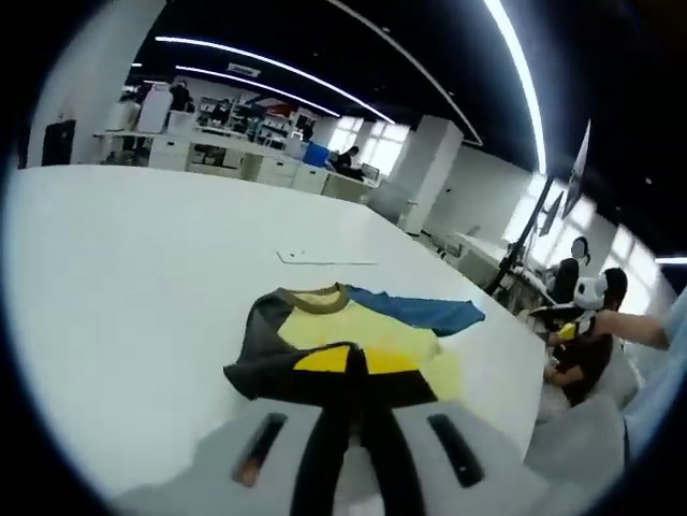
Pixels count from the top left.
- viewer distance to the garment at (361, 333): 342 millimetres
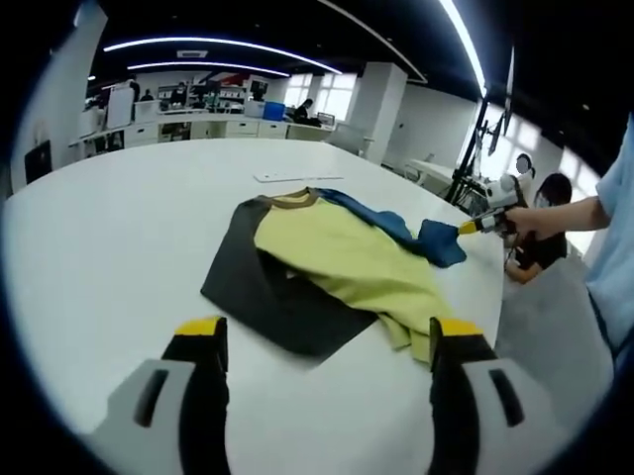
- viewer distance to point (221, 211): 336 millimetres
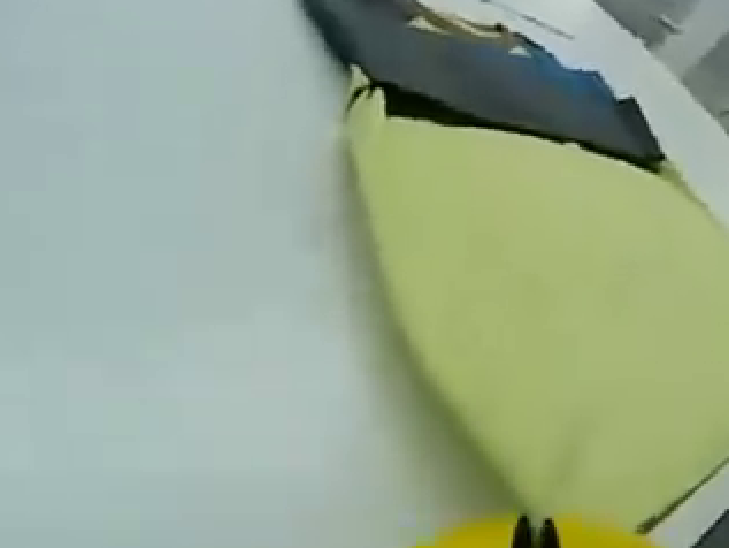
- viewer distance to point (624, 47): 742 millimetres
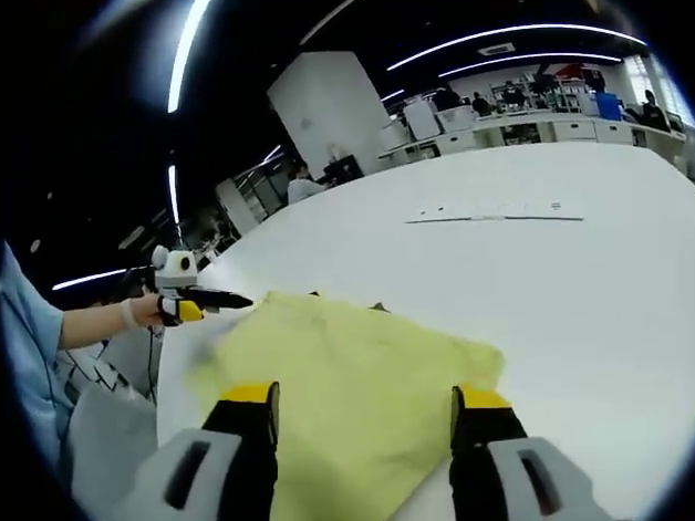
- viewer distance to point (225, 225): 5197 millimetres
